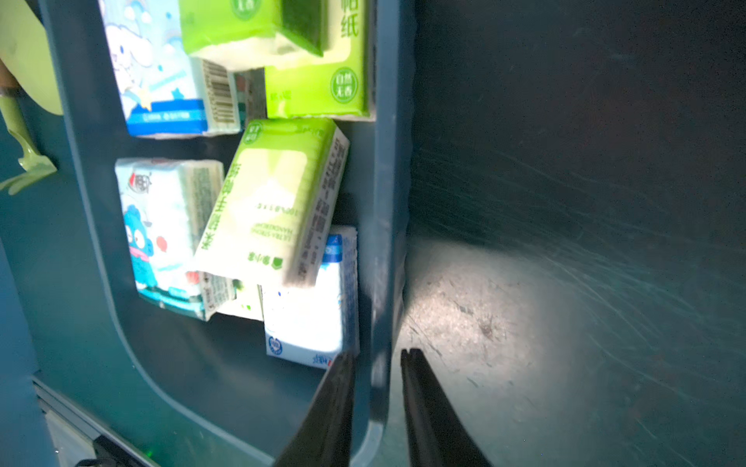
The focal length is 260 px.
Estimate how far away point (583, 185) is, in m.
0.108
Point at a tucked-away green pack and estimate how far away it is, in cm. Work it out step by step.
Position in the image: (265, 234)
Endpoints: (251, 283), (297, 119)
Apparent span = sqrt((297 - 251)^2 + (283 - 119)^2) = 170 px
Actual span: about 6.5 cm
Depth = focal length * actual span / apparent span = 260 * 6.5 / 170 = 9.9 cm
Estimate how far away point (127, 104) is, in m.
0.120
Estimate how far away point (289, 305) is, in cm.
13.3
